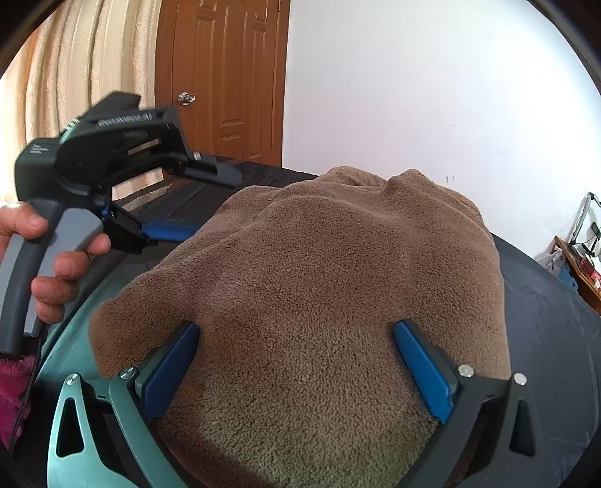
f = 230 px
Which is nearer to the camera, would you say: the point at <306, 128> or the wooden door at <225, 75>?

wooden door at <225, 75>

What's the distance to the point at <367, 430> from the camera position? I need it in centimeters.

8.6

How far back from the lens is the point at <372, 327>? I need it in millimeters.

125

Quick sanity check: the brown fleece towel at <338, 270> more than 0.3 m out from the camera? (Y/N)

N.

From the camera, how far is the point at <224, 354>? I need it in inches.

4.6

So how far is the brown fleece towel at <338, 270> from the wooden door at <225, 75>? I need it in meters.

1.457

